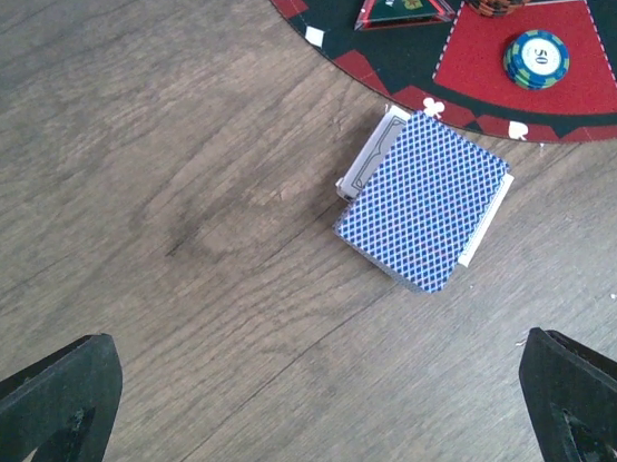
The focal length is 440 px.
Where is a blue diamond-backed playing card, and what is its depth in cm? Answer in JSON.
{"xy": [414, 218], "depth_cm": 24.1}
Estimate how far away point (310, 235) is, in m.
0.275
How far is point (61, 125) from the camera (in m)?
0.278
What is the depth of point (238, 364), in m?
0.258
